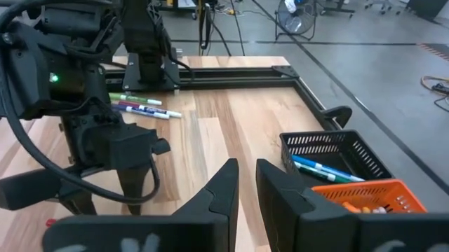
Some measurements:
the black bin @ (337, 149) lateral offset from the jaws	right: 21 cm
the green marker @ (317, 172) target offset from the fingertips	right: 15 cm, down: 16 cm, forward: 24 cm
gripper advance to level with the black bin @ (337, 149)	30 cm
